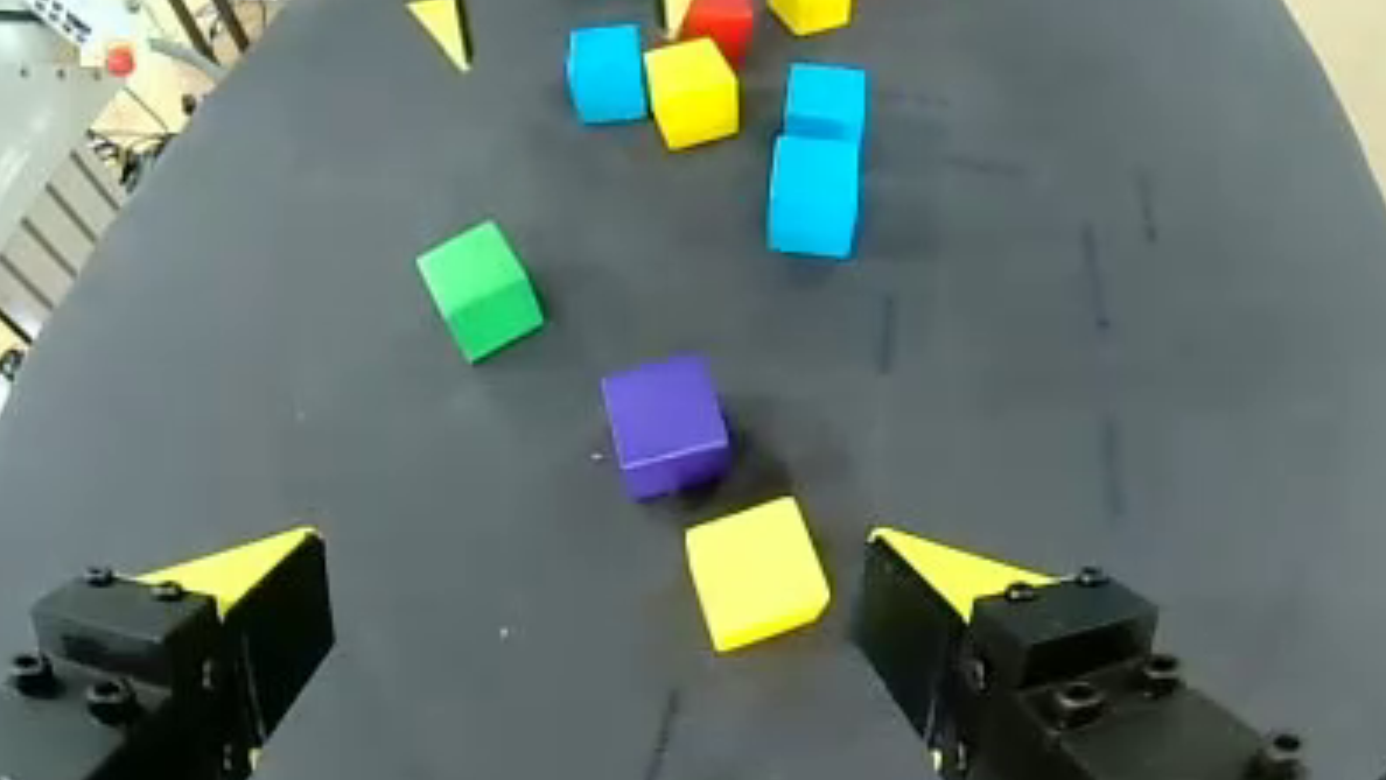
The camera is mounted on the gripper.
(1) How wide does the green cube seen at column 484, row 292 measure? Report lengths in centimetres.
Solution: approximately 3.2 centimeters
(2) Give me the width of the purple cube seen at column 663, row 424, please. Report lengths in centimetres.
Solution: approximately 3.0 centimeters
(3) Need depth of the yellow cube seen at column 757, row 571 from the camera. Report lengths in centimetres.
Solution: approximately 17.1 centimeters
(4) Checking: how far is the purple cube seen at column 663, row 424 from my camera right now? Report lengths in centimetres.
Solution: approximately 19.9 centimeters
